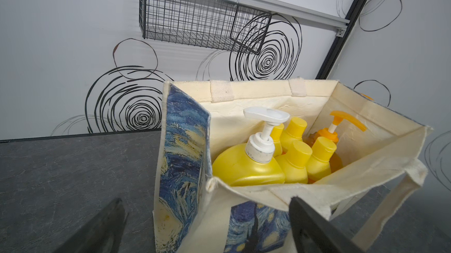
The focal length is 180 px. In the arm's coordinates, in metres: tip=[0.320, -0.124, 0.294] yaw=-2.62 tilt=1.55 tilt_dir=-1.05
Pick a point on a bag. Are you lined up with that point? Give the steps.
Bag: pixel (213, 220)
Going straight down, the gripper lands: below the image
Error right in the image ~ 0.027 m
Error up in the image ~ 0.049 m
Image right, in the arm's axes = (cos(yaw), sin(yaw)) = (cos(-2.62), sin(-2.62)) = (-0.867, -0.498)
Image up, in the arm's axes = (-sin(yaw), cos(yaw)) = (0.498, -0.867)
Move = error right * image right + error up * image up = 0.027 * (-0.867, -0.498) + 0.049 * (0.498, -0.867) = (0.001, -0.056) m
Target = tip + move = (0.320, -0.124) + (0.001, -0.056) = (0.321, -0.180) m
Length of the move = sqrt(0.001**2 + (-0.056)**2) = 0.056 m
Lined up (within 0.02 m)? 0.056 >= 0.02, so no
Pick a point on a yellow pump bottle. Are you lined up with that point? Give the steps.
Yellow pump bottle: pixel (246, 165)
Going straight down, the gripper lands: below the image
Error right in the image ~ 0.068 m
Error up in the image ~ 0.107 m
Image right, in the arm's axes = (cos(yaw), sin(yaw)) = (cos(-2.62), sin(-2.62)) = (-0.867, -0.498)
Image up, in the arm's axes = (-sin(yaw), cos(yaw)) = (0.498, -0.867)
Move = error right * image right + error up * image up = 0.068 * (-0.867, -0.498) + 0.107 * (0.498, -0.867) = (-0.006, -0.127) m
Target = tip + move = (0.320, -0.124) + (-0.006, -0.127) = (0.314, -0.251) m
Length of the move = sqrt((-0.006)**2 + (-0.127)**2) = 0.127 m
Lined up (within 0.02 m)? 0.127 >= 0.02, so no
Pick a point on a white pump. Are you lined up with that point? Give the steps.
White pump: pixel (260, 147)
Going straight down, the gripper lands: below the image
Error right in the image ~ 0.080 m
Error up in the image ~ 0.112 m
Image right, in the arm's axes = (cos(yaw), sin(yaw)) = (cos(-2.62), sin(-2.62)) = (-0.867, -0.498)
Image up, in the arm's axes = (-sin(yaw), cos(yaw)) = (0.498, -0.867)
Move = error right * image right + error up * image up = 0.080 * (-0.867, -0.498) + 0.112 * (0.498, -0.867) = (-0.014, -0.137) m
Target = tip + move = (0.320, -0.124) + (-0.014, -0.137) = (0.306, -0.261) m
Length of the move = sqrt((-0.014)**2 + (-0.137)**2) = 0.138 m
Lined up (within 0.02 m)? 0.138 >= 0.02, so no
